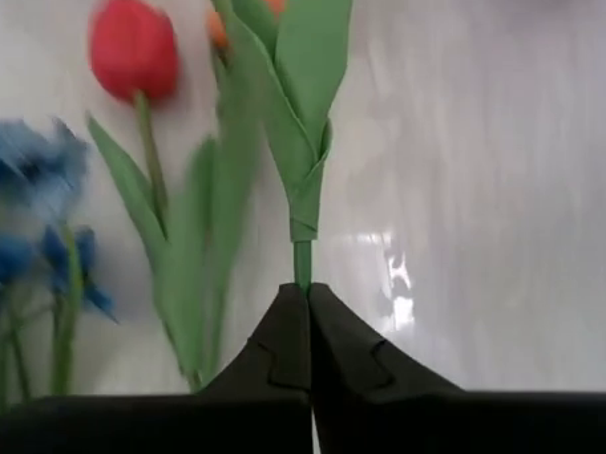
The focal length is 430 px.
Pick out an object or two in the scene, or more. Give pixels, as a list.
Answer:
- green stem [301, 250]

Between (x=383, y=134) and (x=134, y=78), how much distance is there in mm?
105

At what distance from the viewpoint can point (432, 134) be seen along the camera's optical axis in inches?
7.44

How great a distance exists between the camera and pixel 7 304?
159 mm

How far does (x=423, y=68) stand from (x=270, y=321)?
0.513 ft

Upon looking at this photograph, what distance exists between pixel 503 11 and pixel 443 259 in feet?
0.394

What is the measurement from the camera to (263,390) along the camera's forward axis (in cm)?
5.7

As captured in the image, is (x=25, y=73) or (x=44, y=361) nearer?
(x=44, y=361)

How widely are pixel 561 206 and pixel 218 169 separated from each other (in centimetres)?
14.0

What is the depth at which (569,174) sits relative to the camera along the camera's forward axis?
0.614ft

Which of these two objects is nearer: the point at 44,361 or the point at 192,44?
the point at 44,361

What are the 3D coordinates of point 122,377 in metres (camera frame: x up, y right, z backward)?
(-0.059, -0.070, -0.161)

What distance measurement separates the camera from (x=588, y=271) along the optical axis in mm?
178

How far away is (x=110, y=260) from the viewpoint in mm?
171

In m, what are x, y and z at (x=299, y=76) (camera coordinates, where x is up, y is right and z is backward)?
(0.038, -0.001, -0.108)

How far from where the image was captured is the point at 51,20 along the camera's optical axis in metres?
0.196

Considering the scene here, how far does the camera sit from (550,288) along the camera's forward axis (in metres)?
0.176
